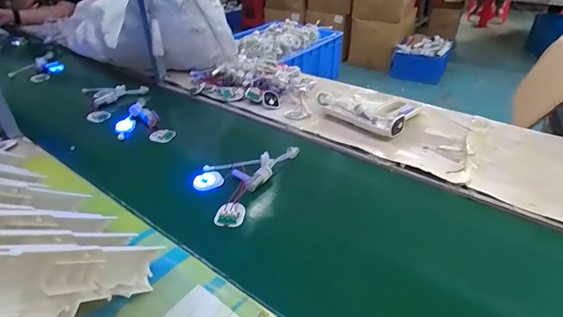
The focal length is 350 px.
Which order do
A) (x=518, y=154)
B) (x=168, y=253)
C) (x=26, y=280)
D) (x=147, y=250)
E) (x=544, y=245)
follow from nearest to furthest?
(x=26, y=280)
(x=147, y=250)
(x=168, y=253)
(x=544, y=245)
(x=518, y=154)

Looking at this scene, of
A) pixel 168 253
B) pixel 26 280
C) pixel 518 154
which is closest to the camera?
pixel 26 280

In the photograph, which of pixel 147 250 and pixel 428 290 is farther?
pixel 428 290

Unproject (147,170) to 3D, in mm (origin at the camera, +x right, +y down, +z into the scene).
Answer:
(-547, 51, 1451)

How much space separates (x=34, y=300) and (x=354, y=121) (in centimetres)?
70.9

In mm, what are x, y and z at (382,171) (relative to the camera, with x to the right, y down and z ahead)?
(209, 27, 732)

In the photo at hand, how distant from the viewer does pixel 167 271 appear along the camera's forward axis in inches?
20.51

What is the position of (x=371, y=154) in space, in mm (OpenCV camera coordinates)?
(196, -9, 779)

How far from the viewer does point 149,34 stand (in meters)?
1.045

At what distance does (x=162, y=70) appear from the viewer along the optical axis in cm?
112.6

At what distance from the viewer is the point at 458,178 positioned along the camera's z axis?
0.694 metres

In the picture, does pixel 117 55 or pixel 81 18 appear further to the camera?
pixel 81 18

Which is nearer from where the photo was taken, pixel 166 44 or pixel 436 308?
pixel 436 308

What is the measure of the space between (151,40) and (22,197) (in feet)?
2.178

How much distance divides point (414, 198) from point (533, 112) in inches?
20.67

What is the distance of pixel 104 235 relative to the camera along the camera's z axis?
484mm

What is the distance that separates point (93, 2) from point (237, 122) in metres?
0.748

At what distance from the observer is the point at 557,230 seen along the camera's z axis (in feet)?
1.979

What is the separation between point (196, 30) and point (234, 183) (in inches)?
23.83

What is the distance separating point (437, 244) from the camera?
0.689 metres

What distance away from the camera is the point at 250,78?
1073mm

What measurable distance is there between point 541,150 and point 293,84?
25.39 inches

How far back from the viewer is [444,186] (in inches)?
27.00
